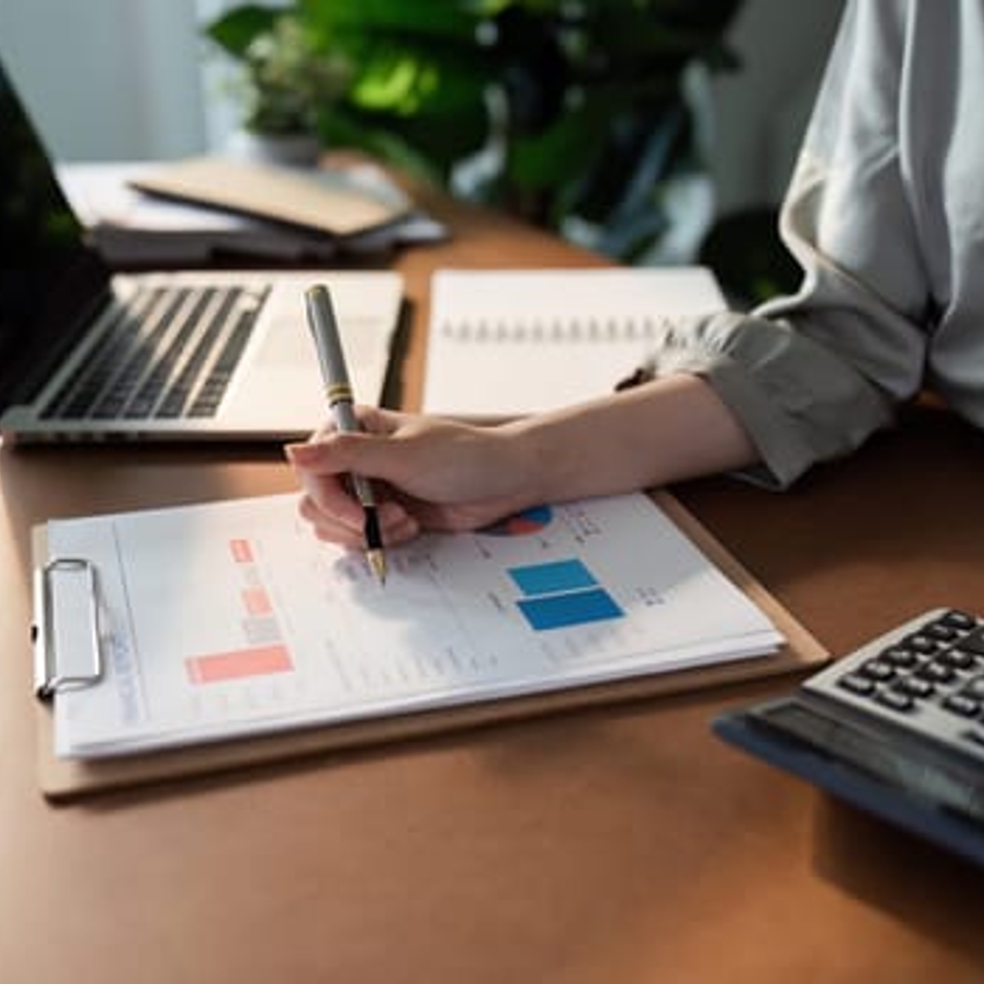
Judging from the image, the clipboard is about 28 cm long.
